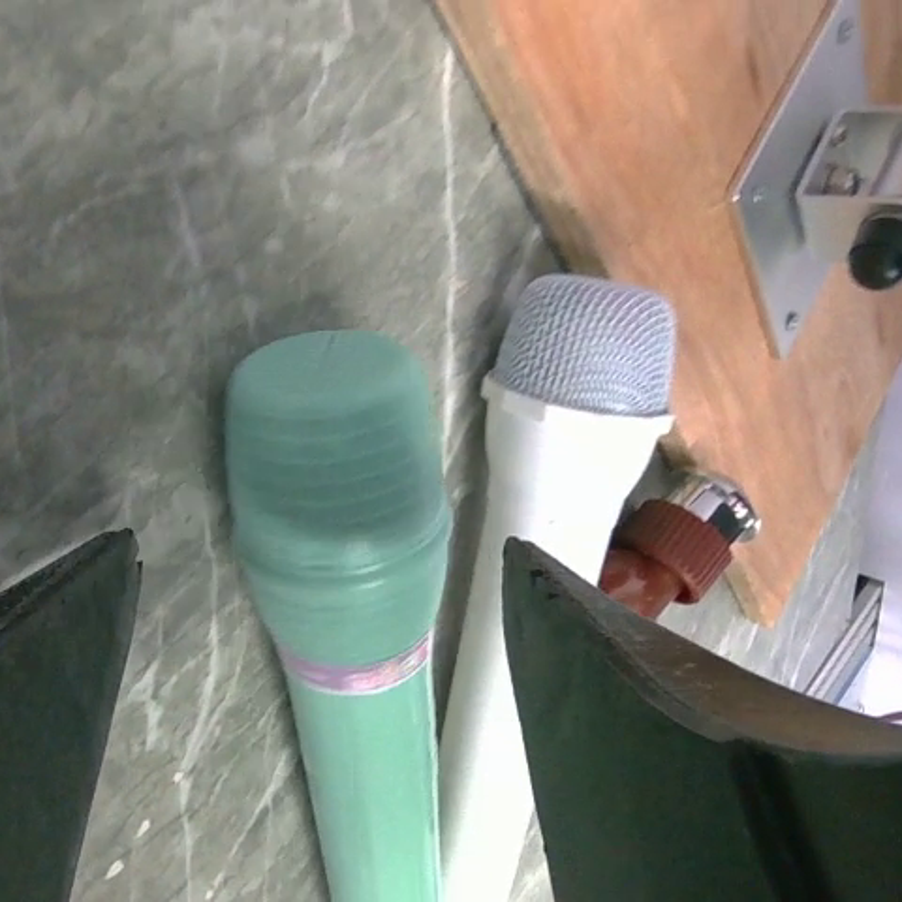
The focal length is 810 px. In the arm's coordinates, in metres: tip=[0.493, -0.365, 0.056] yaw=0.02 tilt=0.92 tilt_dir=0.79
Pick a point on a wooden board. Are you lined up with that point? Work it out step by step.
Wooden board: at (632, 85)
Where the gripper would land if it went straight down: (278, 533)
Error right in the image ≈ 0.126 m
Error up in the image ≈ 0.093 m
Image right, in the arm's axes = (cos(yaw), sin(yaw)) = (cos(0.02), sin(0.02)) = (1.000, 0.020)
Image up, in the arm's axes = (-sin(yaw), cos(yaw)) = (-0.020, 1.000)
Move = error right * image right + error up * image up = 0.126 * (1.000, 0.020) + 0.093 * (-0.020, 1.000) = (0.124, 0.096) m
Goal = tip + move = (0.493, -0.365) + (0.124, 0.096) = (0.617, -0.269) m
Distance to move = sqrt(0.124^2 + 0.096^2) = 0.157 m
Lined up (within 0.02 m)? 0.157 >= 0.02, so no
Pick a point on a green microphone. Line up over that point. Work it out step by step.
Green microphone: at (333, 436)
Where the gripper would land if it went straight down: (278, 533)
Error right in the image ≈ 0.009 m
Error up in the image ≈ 0.018 m
Image right, in the arm's axes = (cos(yaw), sin(yaw)) = (cos(0.02), sin(0.02)) = (1.000, 0.020)
Image up, in the arm's axes = (-sin(yaw), cos(yaw)) = (-0.020, 1.000)
Move = error right * image right + error up * image up = 0.009 * (1.000, 0.020) + 0.018 * (-0.020, 1.000) = (0.009, 0.018) m
Goal = tip + move = (0.493, -0.365) + (0.009, 0.018) = (0.502, -0.347) m
Distance to move = sqrt(0.009^2 + 0.018^2) = 0.02012 m
Lined up before the move (within 0.02 m)? 0.02012 >= 0.02, so no
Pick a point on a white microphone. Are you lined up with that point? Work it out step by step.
White microphone: at (577, 384)
Where the gripper would land if it went straight down: (278, 533)
Error right in the image ≈ 0.081 m
Error up in the image ≈ 0.019 m
Image right, in the arm's axes = (cos(yaw), sin(yaw)) = (cos(0.02), sin(0.02)) = (1.000, 0.020)
Image up, in the arm's axes = (-sin(yaw), cos(yaw)) = (-0.020, 1.000)
Move = error right * image right + error up * image up = 0.081 * (1.000, 0.020) + 0.019 * (-0.020, 1.000) = (0.081, 0.021) m
Goal = tip + move = (0.493, -0.365) + (0.081, 0.021) = (0.574, -0.344) m
Distance to move = sqrt(0.081^2 + 0.021^2) = 0.084 m
Lined up (within 0.02 m)? 0.084 >= 0.02, so no
